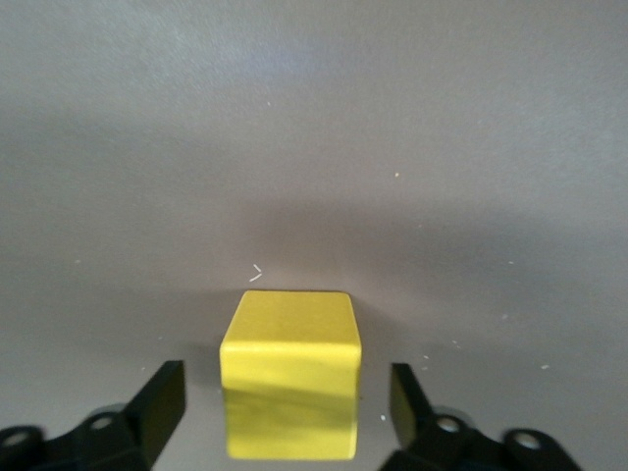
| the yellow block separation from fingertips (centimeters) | 4 |
